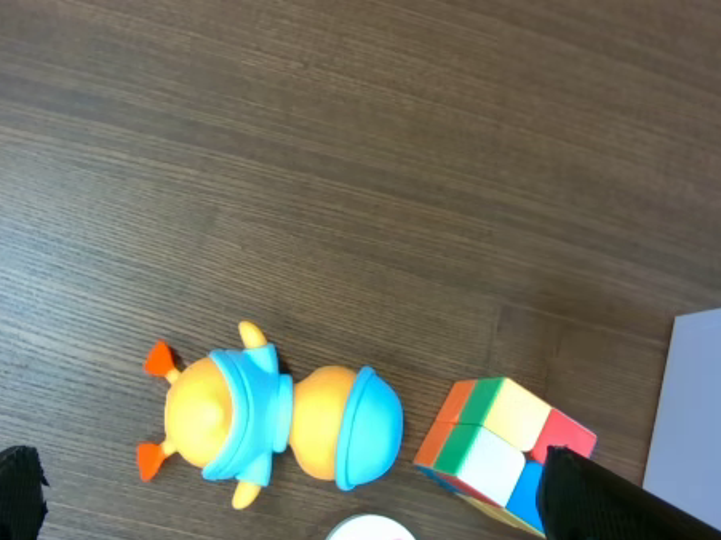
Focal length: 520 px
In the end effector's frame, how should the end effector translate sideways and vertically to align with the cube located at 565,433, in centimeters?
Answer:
11.9 centimeters right and 8.3 centimeters down
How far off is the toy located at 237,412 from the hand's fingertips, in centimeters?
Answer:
Roughly 11.7 centimeters
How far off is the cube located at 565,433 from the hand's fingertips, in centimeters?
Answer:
Roughly 17.8 centimeters
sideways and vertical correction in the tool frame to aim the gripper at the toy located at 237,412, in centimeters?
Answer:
2.2 centimeters left and 6.5 centimeters down
